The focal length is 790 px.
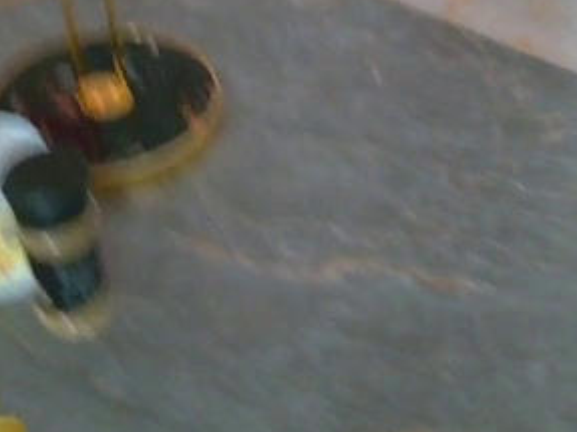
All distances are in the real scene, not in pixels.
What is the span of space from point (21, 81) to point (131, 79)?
0.074 m

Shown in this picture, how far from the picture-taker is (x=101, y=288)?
1.384ft

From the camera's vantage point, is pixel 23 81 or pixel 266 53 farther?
pixel 266 53

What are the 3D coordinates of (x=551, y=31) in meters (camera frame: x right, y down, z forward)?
(0.211, -0.148, 0.611)

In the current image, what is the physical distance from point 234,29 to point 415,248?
25.6 cm

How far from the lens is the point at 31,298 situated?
0.443 metres

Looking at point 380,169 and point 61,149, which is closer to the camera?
point 61,149

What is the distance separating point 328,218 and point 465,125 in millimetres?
135

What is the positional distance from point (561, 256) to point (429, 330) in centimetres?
10.4

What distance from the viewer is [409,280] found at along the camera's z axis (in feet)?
1.498

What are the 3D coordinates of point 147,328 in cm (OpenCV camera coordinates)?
(-7.5, 6.0, 43.2)

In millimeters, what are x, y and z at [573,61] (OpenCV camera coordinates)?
(227, -123, 607)

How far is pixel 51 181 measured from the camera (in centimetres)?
36.0

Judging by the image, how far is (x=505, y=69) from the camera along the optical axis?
1.960ft

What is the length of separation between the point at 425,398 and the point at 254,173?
18.6 centimetres

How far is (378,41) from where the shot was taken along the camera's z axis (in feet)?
2.028

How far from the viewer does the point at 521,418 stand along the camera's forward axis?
39.9 centimetres

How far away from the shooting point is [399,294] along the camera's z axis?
450mm

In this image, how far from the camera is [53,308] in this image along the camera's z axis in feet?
1.357

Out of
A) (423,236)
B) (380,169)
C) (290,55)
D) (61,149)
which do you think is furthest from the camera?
(290,55)

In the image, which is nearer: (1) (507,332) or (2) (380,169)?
(1) (507,332)

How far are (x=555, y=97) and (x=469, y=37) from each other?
0.305 feet

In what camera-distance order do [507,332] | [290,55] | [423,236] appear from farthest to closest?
[290,55] → [423,236] → [507,332]
